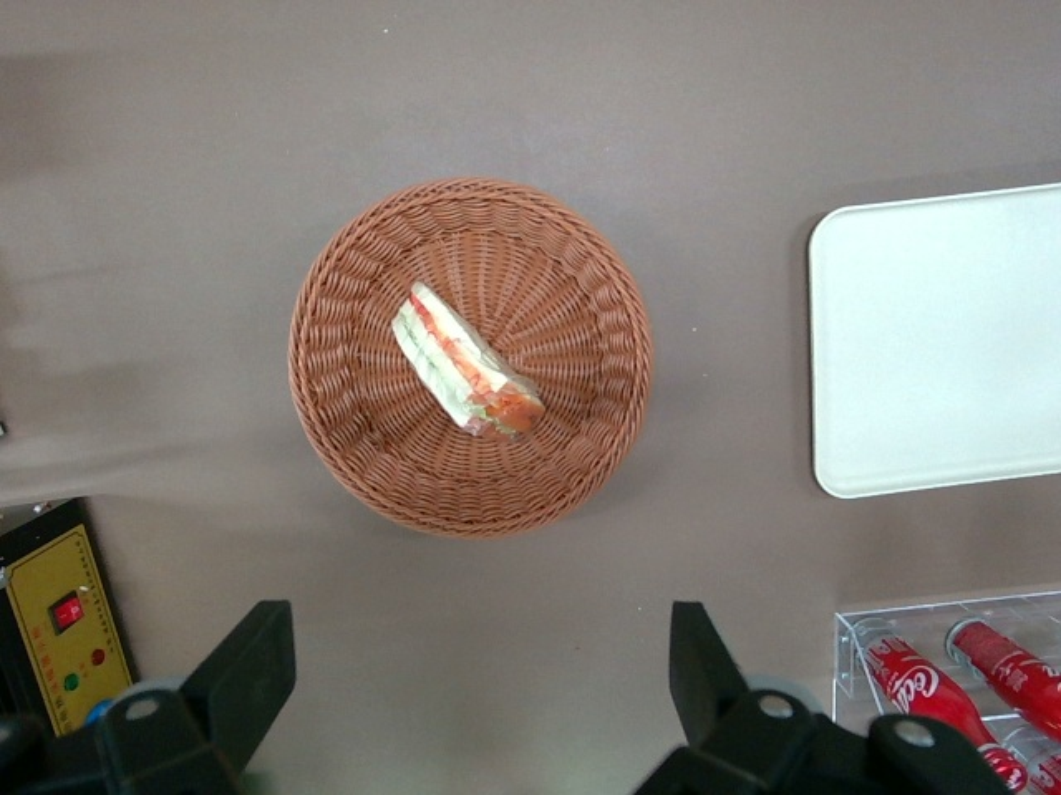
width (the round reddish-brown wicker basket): 0.292 meters
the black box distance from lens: 0.535 meters
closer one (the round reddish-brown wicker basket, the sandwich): The sandwich
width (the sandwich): 0.055 meters
